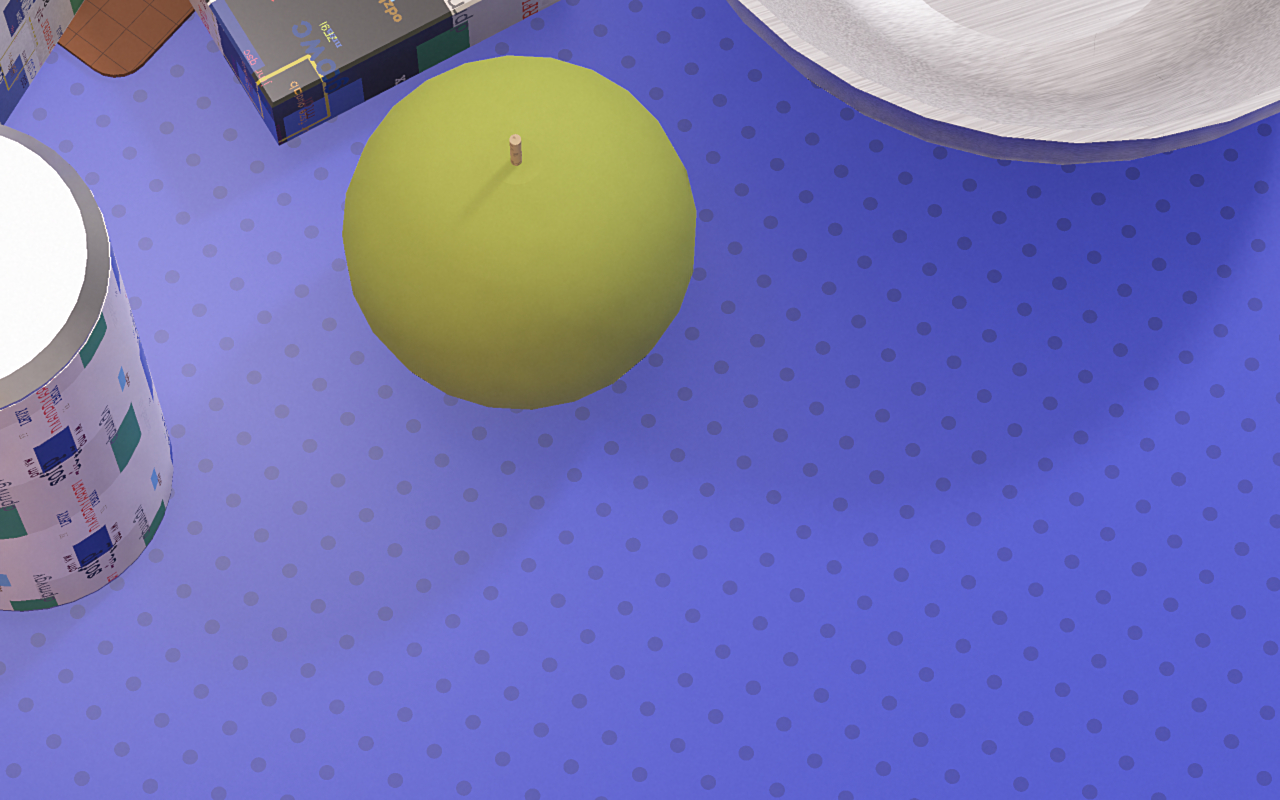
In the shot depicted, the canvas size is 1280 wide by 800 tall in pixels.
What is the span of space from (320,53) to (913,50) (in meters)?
0.141

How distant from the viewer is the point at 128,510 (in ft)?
2.565

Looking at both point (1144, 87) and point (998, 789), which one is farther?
point (1144, 87)

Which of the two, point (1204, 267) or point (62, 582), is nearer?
point (62, 582)

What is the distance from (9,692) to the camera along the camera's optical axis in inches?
31.43

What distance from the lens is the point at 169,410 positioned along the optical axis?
0.824 m

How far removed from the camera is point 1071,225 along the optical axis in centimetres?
84.4

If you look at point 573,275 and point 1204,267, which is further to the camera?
point 1204,267

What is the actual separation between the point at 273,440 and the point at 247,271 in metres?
0.043

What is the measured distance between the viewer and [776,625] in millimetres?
806

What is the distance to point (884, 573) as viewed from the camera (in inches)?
31.93

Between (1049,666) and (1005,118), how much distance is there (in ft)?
0.428

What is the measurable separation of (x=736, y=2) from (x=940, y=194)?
0.269 ft

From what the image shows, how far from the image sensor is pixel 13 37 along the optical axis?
2.724 feet

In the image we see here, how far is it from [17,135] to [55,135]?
0.134 metres

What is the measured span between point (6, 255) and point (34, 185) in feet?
0.052

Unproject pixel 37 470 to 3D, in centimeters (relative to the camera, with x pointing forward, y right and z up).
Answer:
(73.0, -12.3, -1.4)

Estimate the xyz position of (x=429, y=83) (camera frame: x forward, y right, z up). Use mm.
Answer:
(791, -47, 70)

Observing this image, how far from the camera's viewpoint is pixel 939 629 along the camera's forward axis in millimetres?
806

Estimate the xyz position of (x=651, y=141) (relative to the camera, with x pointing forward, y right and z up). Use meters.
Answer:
(0.784, 0.003, 0.057)

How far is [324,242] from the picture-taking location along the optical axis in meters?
0.841
